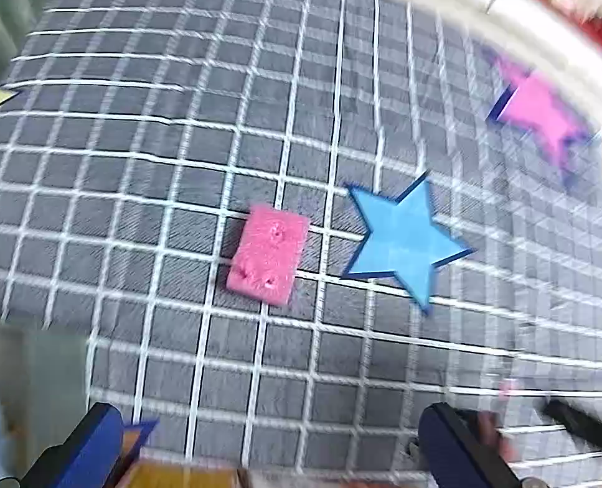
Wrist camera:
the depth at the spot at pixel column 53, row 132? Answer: 28.9 centimetres.
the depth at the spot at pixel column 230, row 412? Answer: 26.1 centimetres.
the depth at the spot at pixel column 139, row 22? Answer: 34.1 centimetres.
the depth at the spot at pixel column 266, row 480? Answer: 23.2 centimetres.
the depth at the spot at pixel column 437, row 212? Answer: 35.0 centimetres.
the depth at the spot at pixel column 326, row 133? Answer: 34.5 centimetres.
